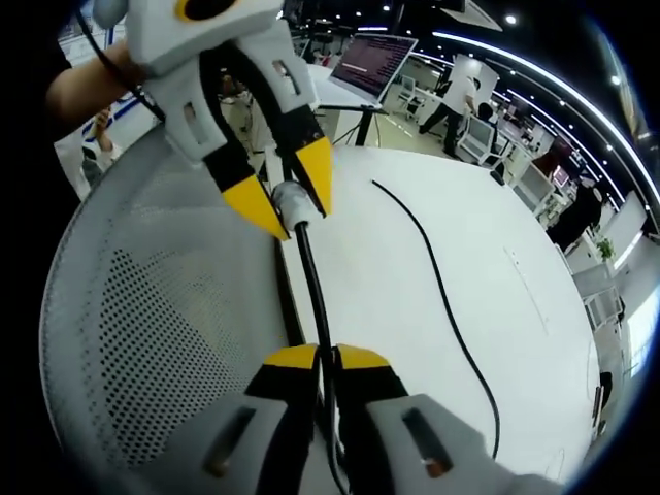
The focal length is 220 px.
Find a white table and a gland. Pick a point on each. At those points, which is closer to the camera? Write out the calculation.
White table: pixel (495, 237), depth ~ 48.5 cm
Gland: pixel (291, 203), depth ~ 11.7 cm
Compare the depths: 11.7 < 48.5
Answer: gland
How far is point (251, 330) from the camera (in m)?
0.245
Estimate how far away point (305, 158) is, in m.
0.110
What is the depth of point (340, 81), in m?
0.591
